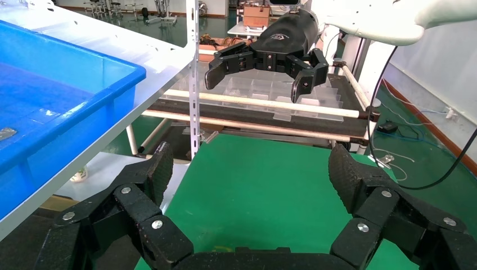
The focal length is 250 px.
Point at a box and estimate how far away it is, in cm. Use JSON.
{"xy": [255, 13], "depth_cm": 291.0}
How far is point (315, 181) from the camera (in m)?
0.698
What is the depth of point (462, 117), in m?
2.272
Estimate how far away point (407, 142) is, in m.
2.424
